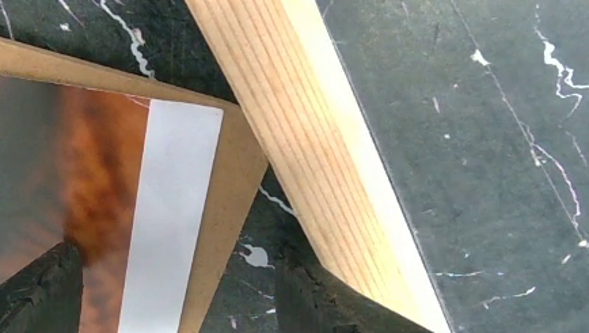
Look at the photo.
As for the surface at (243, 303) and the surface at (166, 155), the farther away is the surface at (243, 303).
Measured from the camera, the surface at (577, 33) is 130 millimetres away.
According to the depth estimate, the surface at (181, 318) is 157 millimetres from the camera.
